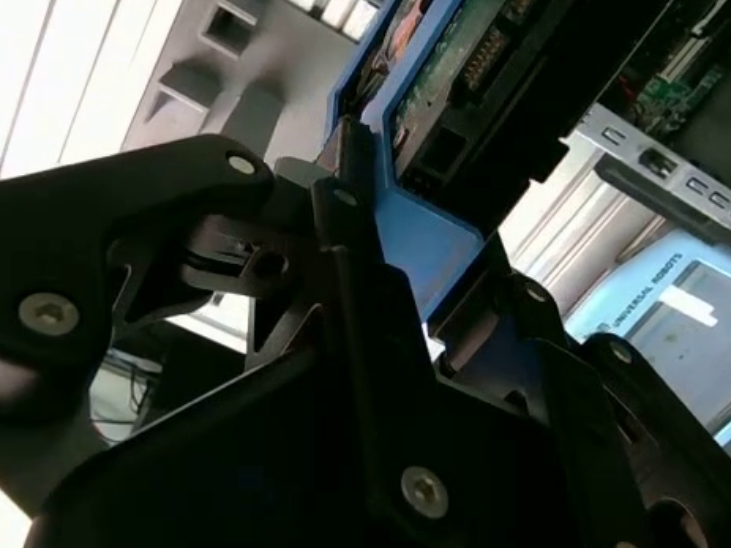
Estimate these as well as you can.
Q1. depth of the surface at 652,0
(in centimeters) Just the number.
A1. 11.4

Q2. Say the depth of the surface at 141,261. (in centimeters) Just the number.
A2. 9.7

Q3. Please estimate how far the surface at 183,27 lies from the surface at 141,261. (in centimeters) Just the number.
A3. 37.4

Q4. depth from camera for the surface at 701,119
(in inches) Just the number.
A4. 16.8

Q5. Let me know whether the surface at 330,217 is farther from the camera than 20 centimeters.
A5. no

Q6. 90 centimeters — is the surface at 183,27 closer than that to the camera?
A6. yes

